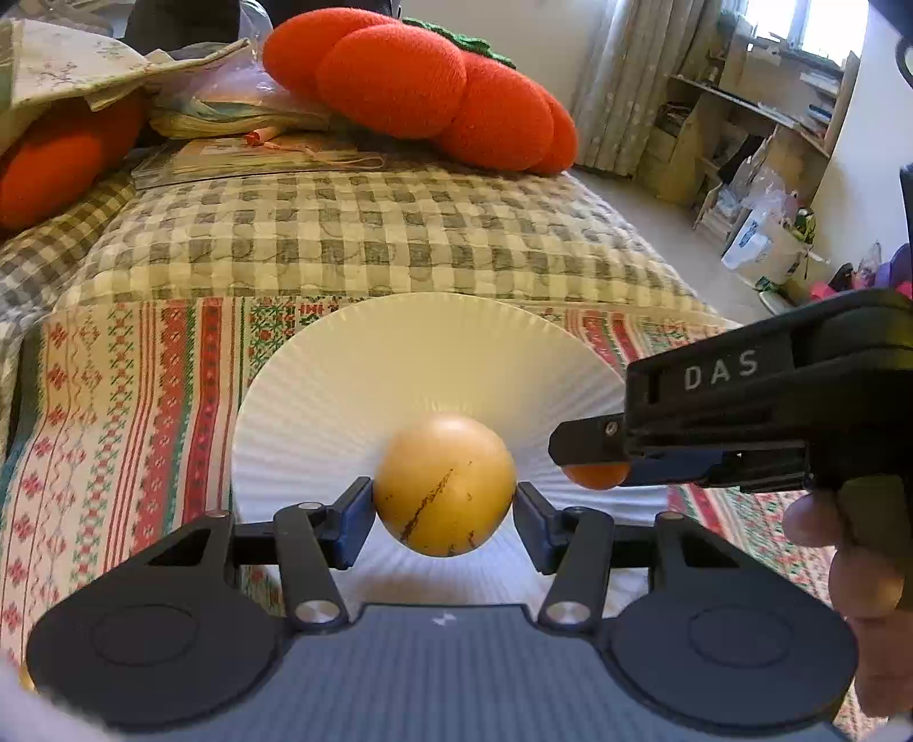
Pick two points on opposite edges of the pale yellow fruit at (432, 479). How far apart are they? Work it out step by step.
True span ≈ 4.4 cm
Edges: (384, 455), (504, 515)
Apparent span = √((504 - 384)² + (515 - 455)²) = 134 px
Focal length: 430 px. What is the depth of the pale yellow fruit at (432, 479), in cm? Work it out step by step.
Depth = focal length · true span / apparent span = 430 · 4.4 / 134 = 14.1 cm
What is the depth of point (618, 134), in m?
1.740
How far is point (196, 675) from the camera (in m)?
0.040
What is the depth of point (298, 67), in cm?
28.6
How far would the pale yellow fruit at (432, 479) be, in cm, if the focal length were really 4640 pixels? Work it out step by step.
Depth = focal length · true span / apparent span = 4640 · 4.4 / 134 = 152.4 cm
